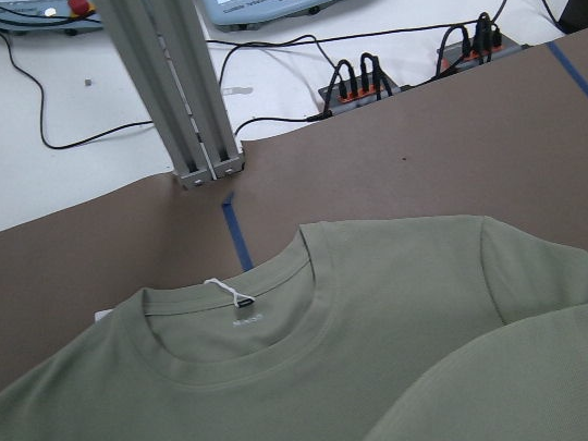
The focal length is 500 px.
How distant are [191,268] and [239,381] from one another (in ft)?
0.379

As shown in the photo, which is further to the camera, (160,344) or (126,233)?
(126,233)

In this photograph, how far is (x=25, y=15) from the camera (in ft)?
2.497

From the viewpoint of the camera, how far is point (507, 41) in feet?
2.201

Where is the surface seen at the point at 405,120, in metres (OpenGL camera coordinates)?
(0.118, 0.106, -0.533)

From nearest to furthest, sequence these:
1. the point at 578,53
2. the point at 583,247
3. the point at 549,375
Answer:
the point at 549,375, the point at 583,247, the point at 578,53

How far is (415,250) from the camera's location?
0.464 metres

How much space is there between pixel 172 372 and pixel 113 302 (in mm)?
90

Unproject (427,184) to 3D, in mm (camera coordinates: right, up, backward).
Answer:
(131, 35, -496)

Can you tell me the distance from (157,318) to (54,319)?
9.6cm

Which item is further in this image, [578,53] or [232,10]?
[232,10]

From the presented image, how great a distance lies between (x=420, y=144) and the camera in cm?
51.8

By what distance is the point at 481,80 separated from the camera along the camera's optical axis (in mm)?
551

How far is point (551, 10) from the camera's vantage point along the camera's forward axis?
0.728 metres

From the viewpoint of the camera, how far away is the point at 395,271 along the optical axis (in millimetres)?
456

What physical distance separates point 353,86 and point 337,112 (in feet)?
0.127

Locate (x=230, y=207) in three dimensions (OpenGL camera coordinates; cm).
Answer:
(-6.3, 1.3, -49.9)

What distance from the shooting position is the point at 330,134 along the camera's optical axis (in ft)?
1.744

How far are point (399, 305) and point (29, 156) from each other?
533mm

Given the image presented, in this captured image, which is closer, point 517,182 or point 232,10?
point 517,182

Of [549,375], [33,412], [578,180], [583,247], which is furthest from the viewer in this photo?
[578,180]

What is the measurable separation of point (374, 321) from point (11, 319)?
1.084ft

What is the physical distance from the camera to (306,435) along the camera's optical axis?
39.6cm
